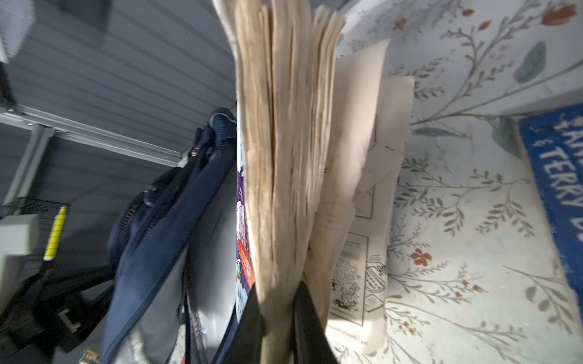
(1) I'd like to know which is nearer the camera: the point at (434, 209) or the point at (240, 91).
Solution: point at (240, 91)
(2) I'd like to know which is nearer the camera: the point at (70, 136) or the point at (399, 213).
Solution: point at (399, 213)
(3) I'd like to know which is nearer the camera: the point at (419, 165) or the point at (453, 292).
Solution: point at (453, 292)
